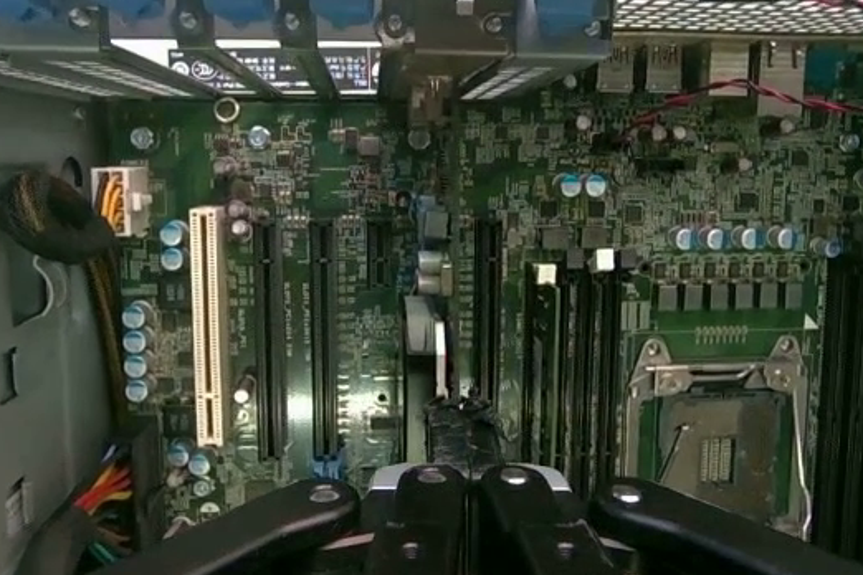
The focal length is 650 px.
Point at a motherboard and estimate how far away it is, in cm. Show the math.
Location: (602, 273)
Edge pixels: (122, 278), (826, 293)
Apparent size = √((826 − 122)² + (293 − 278)²) = 704 px
Real size ≈ 27.4 cm
Depth = focal length × real size / apparent size = 650 × 27.4 / 704 = 25.3 cm
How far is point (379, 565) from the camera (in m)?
0.079
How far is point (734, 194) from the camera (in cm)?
25.3
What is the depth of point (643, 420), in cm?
25.7
